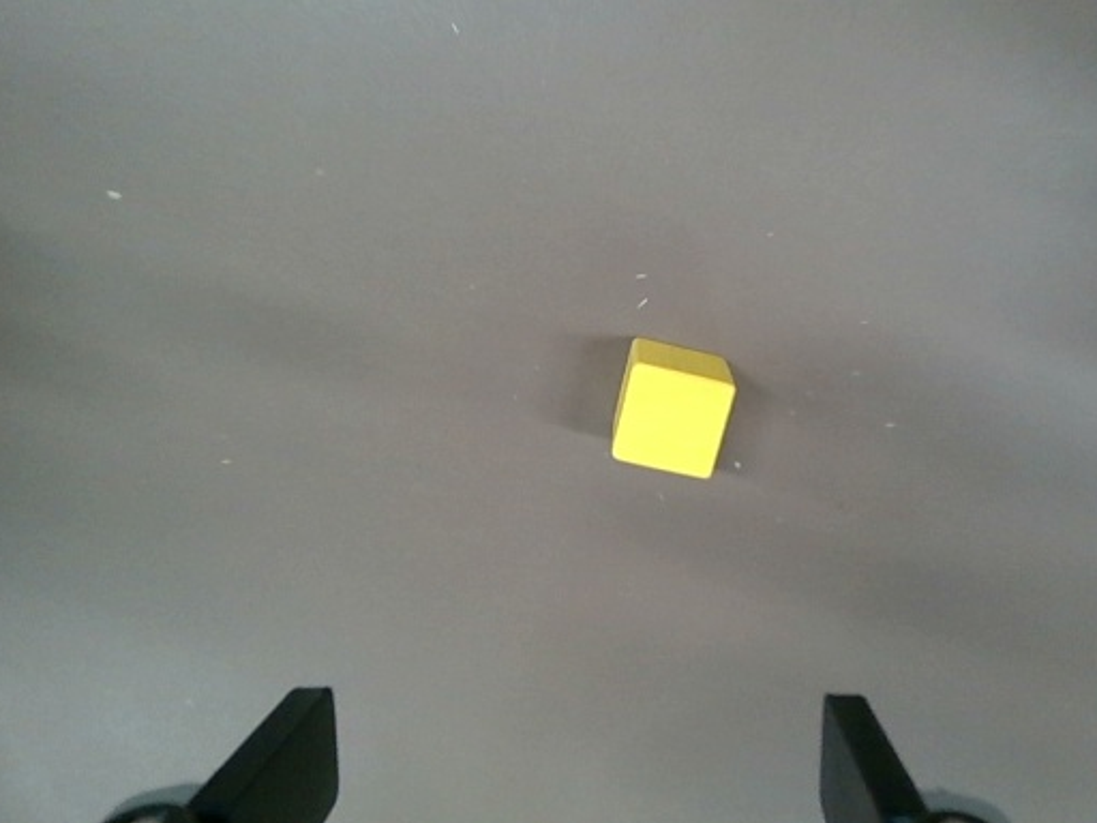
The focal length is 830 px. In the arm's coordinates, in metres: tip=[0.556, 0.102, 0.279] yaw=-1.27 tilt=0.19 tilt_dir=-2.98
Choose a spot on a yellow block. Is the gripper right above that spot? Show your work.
Yellow block: pixel (671, 410)
Going straight down, the gripper lands at: (626, 390)
Gap right in the picture: about 0.021 m
Gap up in the picture: about -0.010 m
Picture right, in the arm's axes = (cos(yaw), sin(yaw)) = (cos(-1.27), sin(-1.27)) = (0.296, -0.955)
Picture up, in the arm's axes = (-sin(yaw), cos(yaw)) = (0.955, 0.296)
Move = gap right * picture right + gap up * picture up = 0.021 * (0.296, -0.955) + (-0.010) * (0.955, 0.296) = (-0.003, -0.023) m
Goal = tip + move = (0.556, 0.102) + (-0.003, -0.023) = (0.553, 0.079) m
Length of the move = sqrt((-0.003)^2 + (-0.023)^2) = 0.023 m
Lined up (within 0.02 m)? 0.023 >= 0.02, so no
